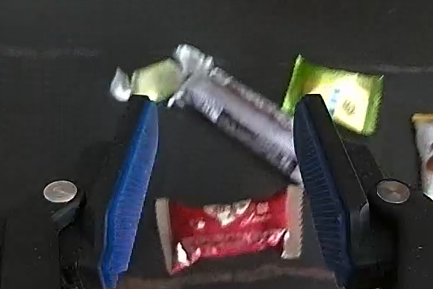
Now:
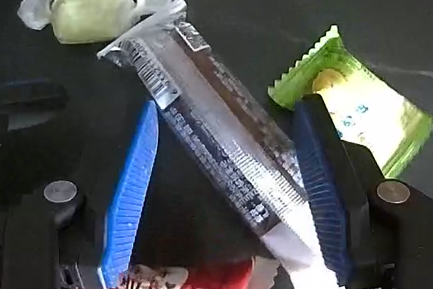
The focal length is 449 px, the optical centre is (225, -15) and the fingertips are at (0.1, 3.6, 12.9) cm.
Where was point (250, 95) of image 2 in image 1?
[265, 98]
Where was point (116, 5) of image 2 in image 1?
[171, 71]
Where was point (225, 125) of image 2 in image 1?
[252, 118]
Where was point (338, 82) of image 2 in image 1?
[319, 82]
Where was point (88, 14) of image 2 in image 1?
[157, 81]
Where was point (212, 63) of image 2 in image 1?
[236, 88]
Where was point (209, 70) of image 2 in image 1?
[235, 92]
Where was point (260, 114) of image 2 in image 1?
[272, 107]
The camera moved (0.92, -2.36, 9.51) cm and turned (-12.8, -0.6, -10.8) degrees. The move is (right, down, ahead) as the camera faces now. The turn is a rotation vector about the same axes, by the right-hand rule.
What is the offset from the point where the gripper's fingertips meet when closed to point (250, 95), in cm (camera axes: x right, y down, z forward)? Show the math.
In image 1: (265, 98)
Lens distortion: small
Corrected for the turn = (265, 98) rotated by (12.8, 0.6, 10.8) degrees = (256, 2)
Disparity in y = 2 - 95 = -93 px
Pixels from centre = 2 - (-15) = 17 px
Depth = (focal length * move down - pixels from centre * move ahead) / disparity = (449 * (-2.36) - 17 * 9.51) / (-93) = (-1059.64 - 161.67) / (-93) = -1221.31 / (-93) = 13.1 cm
Right of the camera = (x - centre x) * depth / focal length = (250 - 225) * 13.1 / 449 = 0.7 cm
Down from the camera = (y - centre y) * depth / focal length = (95 - (-15)) * 13.1 / 449 = 3.2 cm
From the fingertips = (right, down, depth) - fingertips = (0.7, 3.2, 13.1) - (0.1, 3.6, 12.9) = (0.6, -0.4, 0.2) cm
Between the fingers? yes
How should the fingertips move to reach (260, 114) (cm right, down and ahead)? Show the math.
In image 1: (272, 107)
Lens distortion: small
Corrected for the turn = (272, 107) rotated by (12.8, 0.6, 10.8) degrees = (261, 11)
Disparity in y = 11 - 114 = -103 px
Pixels from centre = 11 - (-15) = 26 px
Depth = (focal length * move down - pixels from centre * move ahead) / disparity = (449 * (-2.36) - 26 * 9.51) / (-103) = (-1059.64 - 247.26) / (-103) = -1306.9 / (-103) = 12.7 cm
Right of the camera: about 1.0 cm
Down from the camera: about 3.8 cm
From the fingertips = (right, down, depth) - fingertips = (1.0, 3.8, 12.7) - (0.1, 3.6, 12.9) = (0.9, 0.2, -0.2) cm
Between the fingers? yes
